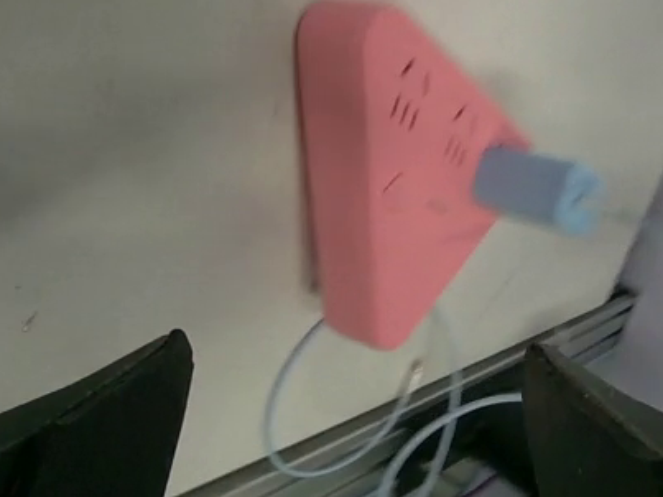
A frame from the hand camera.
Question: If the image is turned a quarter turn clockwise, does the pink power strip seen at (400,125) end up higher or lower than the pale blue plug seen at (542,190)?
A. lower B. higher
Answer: B. higher

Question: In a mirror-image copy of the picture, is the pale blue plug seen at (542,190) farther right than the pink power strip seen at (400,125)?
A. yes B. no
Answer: B. no

